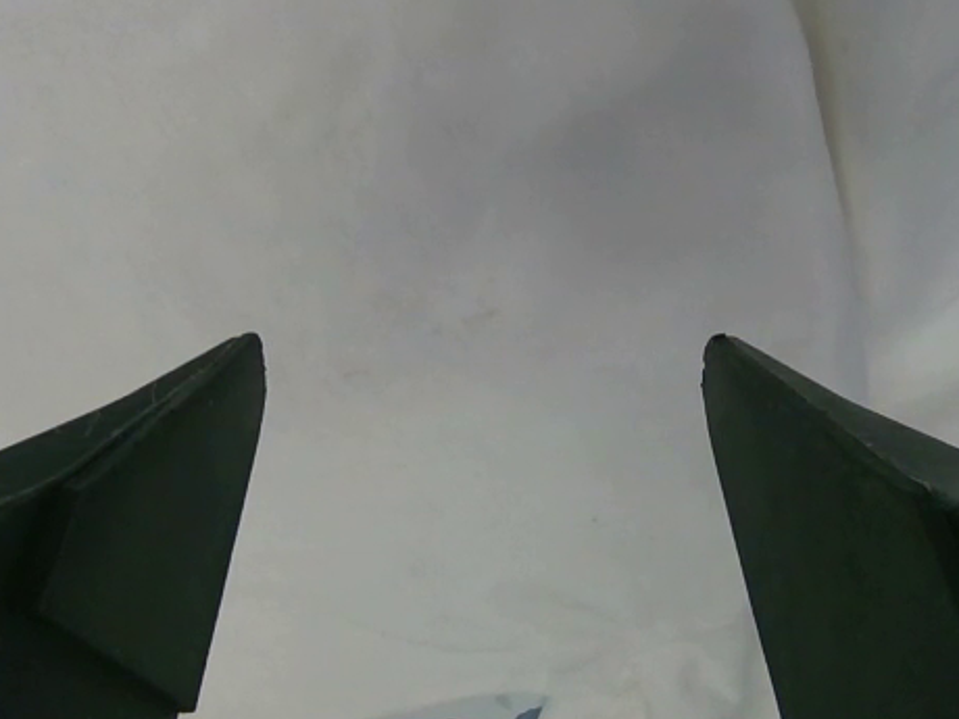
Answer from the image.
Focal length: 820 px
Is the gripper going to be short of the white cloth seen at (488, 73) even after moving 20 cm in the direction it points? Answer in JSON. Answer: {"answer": false}
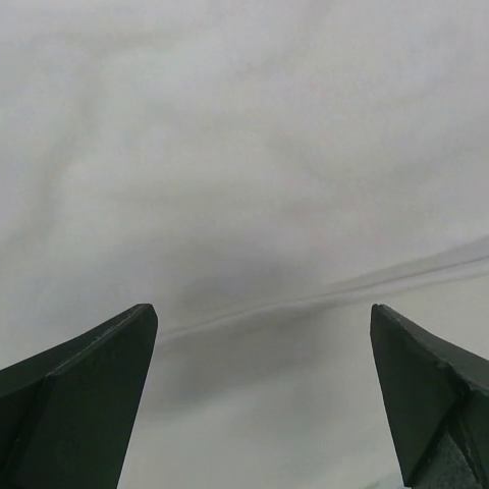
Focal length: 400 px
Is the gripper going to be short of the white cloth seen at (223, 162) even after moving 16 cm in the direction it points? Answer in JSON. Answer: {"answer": false}
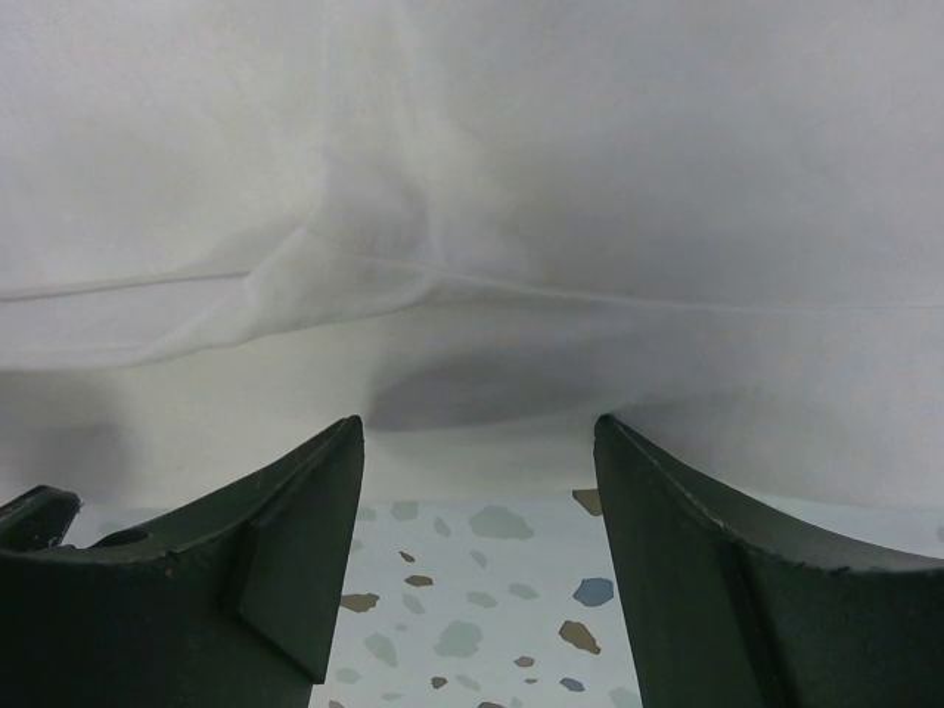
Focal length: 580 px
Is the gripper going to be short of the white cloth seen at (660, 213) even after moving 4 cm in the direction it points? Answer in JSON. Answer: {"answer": false}
